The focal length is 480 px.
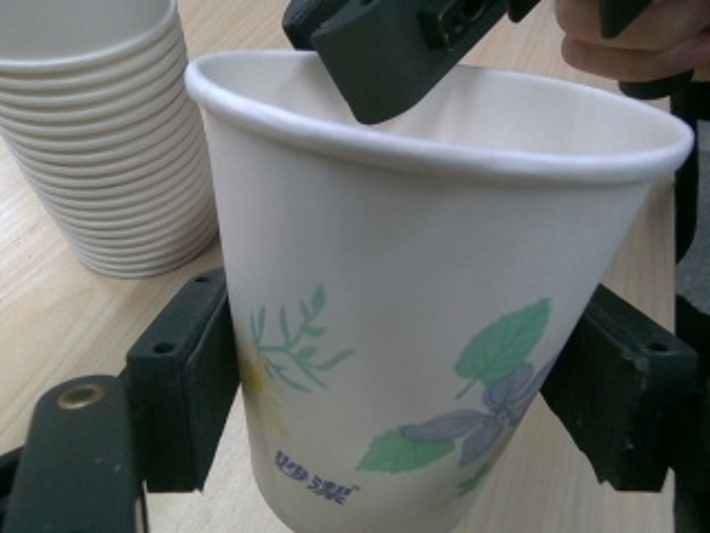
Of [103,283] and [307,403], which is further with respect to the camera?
[103,283]

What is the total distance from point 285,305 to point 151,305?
16.3 cm

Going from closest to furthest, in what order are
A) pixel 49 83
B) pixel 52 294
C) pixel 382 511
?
pixel 382 511
pixel 49 83
pixel 52 294

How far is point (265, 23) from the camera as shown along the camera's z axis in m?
0.377

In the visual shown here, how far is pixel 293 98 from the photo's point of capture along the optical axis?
0.084 metres

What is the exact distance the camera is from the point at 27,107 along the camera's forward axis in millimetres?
147

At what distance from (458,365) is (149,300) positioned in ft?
0.582

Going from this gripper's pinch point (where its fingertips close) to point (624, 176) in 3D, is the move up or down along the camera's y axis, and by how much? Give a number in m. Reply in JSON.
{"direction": "up", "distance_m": 0.017}

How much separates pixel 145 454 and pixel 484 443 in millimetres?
51

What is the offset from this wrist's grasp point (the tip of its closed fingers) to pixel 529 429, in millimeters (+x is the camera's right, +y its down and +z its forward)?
(59, 53, 67)

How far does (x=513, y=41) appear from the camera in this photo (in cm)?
37.6

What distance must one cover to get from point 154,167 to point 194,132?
0.024m

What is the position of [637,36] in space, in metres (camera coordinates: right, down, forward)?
(0.085, -0.069, 0.146)

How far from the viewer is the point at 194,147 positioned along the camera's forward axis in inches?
7.60

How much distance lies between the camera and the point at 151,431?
7.0 centimetres

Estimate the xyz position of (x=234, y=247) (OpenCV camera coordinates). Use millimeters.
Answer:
(-17, -3, 67)

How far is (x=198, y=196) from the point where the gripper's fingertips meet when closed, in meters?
0.124

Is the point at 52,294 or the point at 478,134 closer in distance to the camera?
the point at 478,134

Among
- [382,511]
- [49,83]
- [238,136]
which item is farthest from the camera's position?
[49,83]

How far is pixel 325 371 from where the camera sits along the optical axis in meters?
0.065

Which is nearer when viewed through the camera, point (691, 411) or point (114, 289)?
point (691, 411)

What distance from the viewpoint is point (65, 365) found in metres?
0.185

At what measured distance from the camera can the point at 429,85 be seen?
99 mm

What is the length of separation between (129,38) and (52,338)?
0.123m

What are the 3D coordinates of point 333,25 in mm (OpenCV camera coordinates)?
(-4, -44, 88)

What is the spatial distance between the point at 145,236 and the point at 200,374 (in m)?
0.141

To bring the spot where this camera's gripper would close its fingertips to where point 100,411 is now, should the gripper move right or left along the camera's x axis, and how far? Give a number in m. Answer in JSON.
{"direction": "left", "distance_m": 0.039}
